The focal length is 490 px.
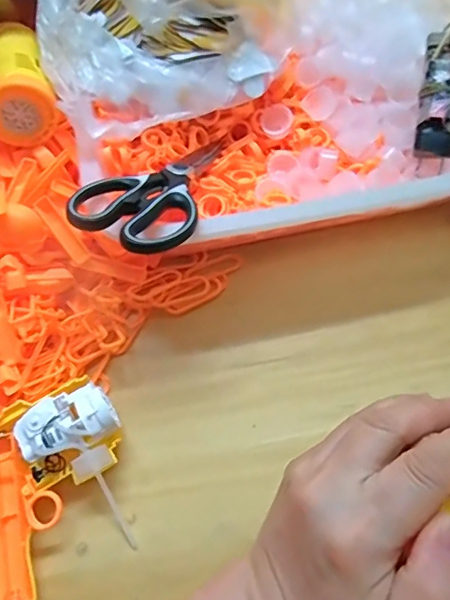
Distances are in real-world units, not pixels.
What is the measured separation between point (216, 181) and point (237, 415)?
0.649 ft

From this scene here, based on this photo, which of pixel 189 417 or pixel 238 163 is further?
pixel 238 163

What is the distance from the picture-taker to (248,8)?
1.379 feet

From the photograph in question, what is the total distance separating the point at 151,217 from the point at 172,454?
0.183 metres

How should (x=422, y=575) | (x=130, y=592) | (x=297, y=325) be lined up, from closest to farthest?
(x=422, y=575)
(x=130, y=592)
(x=297, y=325)

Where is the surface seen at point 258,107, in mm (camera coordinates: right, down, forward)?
(33, -188, 464)

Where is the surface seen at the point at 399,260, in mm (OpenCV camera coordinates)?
(155, -35, 440)

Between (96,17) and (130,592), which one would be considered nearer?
(130,592)

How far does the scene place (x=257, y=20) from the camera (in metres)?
0.427

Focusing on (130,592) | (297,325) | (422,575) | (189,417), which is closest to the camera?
(422,575)

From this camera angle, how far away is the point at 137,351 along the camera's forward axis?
0.416 m

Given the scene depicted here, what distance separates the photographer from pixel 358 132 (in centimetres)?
44.0

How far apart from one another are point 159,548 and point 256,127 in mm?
363

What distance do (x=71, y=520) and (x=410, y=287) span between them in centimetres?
33.1

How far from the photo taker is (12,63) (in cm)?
38.1

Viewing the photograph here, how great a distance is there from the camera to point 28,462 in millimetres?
354

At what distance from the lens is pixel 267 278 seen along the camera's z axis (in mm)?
441

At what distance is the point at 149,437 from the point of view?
390 millimetres

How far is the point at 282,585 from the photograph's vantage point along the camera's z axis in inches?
8.87

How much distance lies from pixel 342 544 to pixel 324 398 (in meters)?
0.203

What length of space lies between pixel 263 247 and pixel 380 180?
114 mm

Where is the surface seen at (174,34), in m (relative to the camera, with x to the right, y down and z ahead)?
(-0.045, -0.241, 0.425)

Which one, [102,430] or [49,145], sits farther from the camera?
[49,145]
